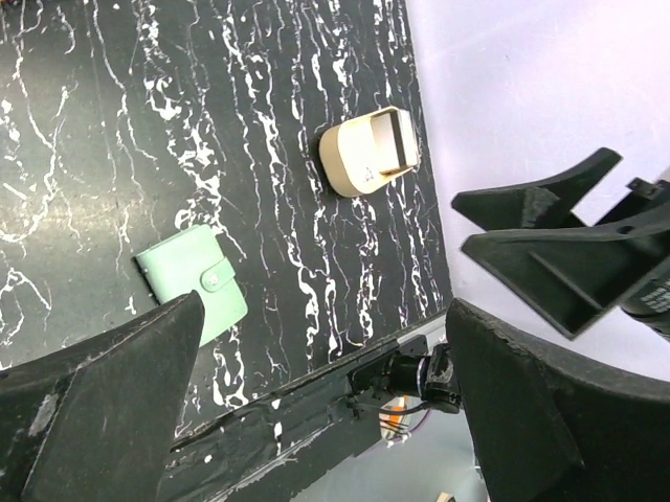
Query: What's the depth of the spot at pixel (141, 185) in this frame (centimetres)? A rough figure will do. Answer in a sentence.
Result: The spot at pixel (141, 185) sits 38 cm from the camera.
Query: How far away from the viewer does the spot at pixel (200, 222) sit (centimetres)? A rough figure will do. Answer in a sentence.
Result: From the lens, the spot at pixel (200, 222) is about 42 cm away.
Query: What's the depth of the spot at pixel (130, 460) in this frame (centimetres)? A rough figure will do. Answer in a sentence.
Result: The spot at pixel (130, 460) has a depth from the camera of 10 cm.
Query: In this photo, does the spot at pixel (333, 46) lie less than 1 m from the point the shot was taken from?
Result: Yes.
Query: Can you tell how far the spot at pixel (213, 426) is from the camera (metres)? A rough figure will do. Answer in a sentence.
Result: From the viewpoint of this photo, the spot at pixel (213, 426) is 0.41 m away.
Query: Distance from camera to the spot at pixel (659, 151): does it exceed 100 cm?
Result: No.
